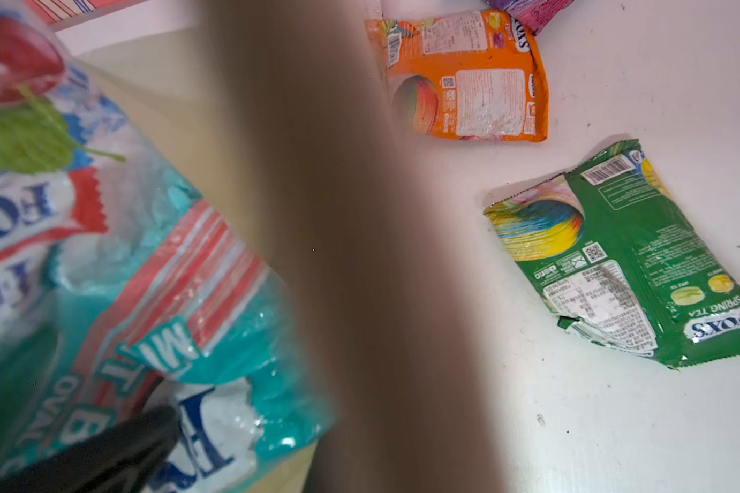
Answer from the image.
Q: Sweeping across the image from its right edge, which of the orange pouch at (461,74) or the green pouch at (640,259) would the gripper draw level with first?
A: the green pouch
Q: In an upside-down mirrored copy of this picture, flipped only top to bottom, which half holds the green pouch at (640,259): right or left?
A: right
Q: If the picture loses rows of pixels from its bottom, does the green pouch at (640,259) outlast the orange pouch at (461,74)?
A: no
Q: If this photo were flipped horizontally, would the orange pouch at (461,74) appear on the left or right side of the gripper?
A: left
